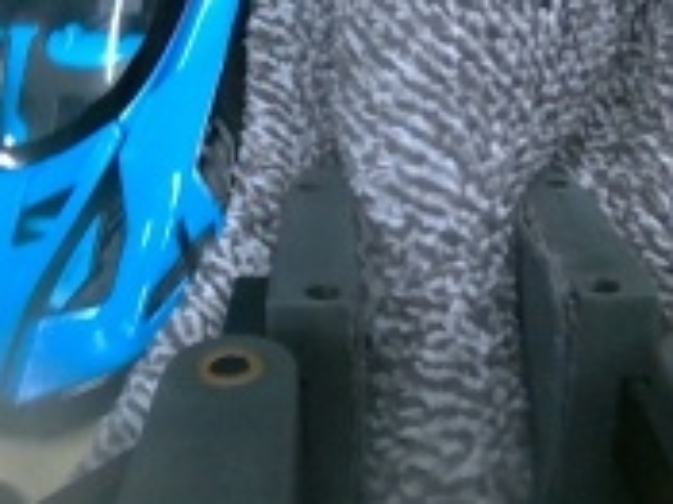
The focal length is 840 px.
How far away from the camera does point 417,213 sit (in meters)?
0.084

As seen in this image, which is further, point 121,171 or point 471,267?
point 121,171

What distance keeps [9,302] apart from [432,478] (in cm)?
6.1

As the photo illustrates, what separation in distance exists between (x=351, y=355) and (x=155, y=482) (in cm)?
2.1

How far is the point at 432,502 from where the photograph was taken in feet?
0.264

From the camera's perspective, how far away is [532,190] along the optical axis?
86 millimetres

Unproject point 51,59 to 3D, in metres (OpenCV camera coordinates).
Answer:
(-0.039, -0.026, 0.113)

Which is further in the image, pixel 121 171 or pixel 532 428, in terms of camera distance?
pixel 121 171

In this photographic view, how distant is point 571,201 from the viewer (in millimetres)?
84

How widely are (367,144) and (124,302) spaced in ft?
0.143

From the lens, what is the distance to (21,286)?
0.111 meters

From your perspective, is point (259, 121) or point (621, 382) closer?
point (621, 382)

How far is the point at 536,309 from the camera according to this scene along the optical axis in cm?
7.9

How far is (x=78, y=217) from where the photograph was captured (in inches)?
4.38

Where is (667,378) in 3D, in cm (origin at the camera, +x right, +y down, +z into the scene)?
(2.6, 1.0, 6.6)

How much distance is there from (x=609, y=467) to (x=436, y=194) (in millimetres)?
30

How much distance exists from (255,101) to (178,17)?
2.4cm

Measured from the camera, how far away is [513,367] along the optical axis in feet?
0.273

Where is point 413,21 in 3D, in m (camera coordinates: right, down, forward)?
(0.008, -0.024, 0.085)

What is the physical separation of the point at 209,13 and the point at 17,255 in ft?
0.133

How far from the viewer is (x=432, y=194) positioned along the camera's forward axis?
0.084 m
